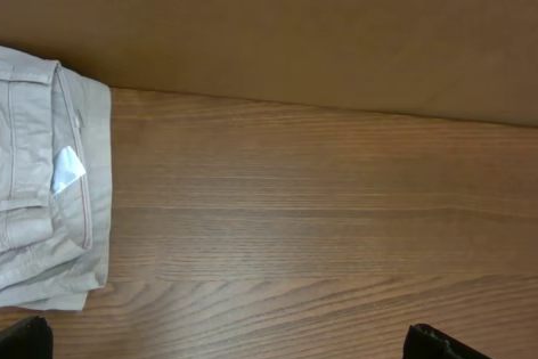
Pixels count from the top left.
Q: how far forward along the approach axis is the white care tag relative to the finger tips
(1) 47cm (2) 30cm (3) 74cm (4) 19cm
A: 2
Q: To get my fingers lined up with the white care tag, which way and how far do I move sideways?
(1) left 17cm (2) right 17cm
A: 1
